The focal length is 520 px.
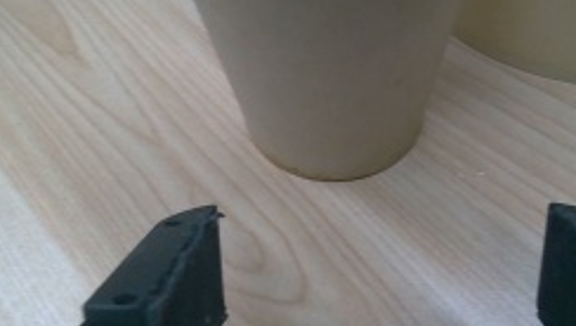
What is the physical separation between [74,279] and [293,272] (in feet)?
0.183

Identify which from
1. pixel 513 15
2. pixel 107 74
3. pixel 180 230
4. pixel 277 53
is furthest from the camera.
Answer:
pixel 107 74

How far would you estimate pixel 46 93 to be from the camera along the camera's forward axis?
0.174m

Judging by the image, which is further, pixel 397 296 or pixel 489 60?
pixel 489 60

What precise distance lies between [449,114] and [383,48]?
0.060 m

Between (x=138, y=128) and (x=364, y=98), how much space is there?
0.256 feet

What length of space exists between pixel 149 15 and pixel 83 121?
5.0 cm

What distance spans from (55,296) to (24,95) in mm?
74

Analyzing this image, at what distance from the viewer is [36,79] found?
178 millimetres

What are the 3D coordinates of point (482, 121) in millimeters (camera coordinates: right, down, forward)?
(59, -12, 151)

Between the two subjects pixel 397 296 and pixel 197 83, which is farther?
pixel 197 83

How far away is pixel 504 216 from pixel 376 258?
0.037 meters

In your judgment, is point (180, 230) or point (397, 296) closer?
point (180, 230)

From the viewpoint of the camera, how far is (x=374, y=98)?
0.114 meters

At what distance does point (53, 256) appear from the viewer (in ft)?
0.454

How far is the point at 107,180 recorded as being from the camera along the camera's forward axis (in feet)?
0.494

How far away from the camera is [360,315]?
120 millimetres

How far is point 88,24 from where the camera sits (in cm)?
19.2

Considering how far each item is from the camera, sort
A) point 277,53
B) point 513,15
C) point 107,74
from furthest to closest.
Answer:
point 107,74, point 513,15, point 277,53

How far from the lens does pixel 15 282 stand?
0.135 m

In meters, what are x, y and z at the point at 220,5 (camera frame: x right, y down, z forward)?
(-0.012, -0.030, 0.102)

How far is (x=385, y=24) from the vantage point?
0.097 m

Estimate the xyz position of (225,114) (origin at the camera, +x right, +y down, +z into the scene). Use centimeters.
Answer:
(-1.9, -1.5, 16.1)
